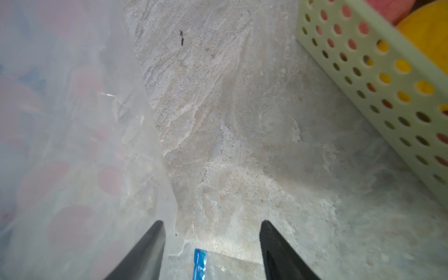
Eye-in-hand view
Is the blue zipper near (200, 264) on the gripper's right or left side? Left.
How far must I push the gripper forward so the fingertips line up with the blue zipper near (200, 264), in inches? 1.8 inches.
